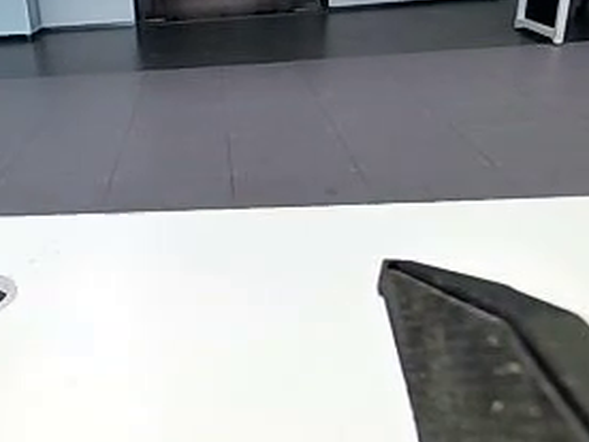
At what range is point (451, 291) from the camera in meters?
0.090

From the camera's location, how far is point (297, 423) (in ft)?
1.084

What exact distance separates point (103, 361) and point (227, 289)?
106mm

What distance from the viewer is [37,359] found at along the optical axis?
0.360 m

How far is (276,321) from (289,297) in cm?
2.7

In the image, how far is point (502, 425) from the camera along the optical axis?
3.00 inches

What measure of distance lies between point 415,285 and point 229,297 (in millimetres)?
339

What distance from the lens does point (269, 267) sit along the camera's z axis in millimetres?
462

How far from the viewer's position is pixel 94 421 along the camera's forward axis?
0.319m

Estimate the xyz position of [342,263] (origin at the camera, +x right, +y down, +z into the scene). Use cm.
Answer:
(3.2, 3.0, 47.0)

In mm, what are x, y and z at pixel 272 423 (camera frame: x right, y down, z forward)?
(-12, 102, 329)

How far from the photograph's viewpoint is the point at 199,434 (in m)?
0.318

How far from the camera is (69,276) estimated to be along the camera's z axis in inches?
17.48

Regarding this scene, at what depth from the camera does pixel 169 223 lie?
0.522 m

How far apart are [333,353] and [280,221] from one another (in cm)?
16.9

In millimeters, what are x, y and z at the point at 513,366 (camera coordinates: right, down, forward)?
(23, 15, 75)
